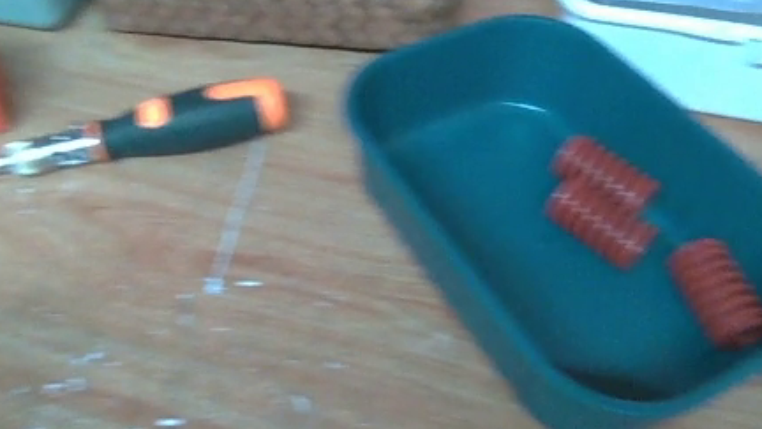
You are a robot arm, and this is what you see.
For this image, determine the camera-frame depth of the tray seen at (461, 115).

44.3 centimeters

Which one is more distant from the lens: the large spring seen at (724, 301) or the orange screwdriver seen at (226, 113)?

the orange screwdriver

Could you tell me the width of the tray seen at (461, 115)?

16.2 centimeters

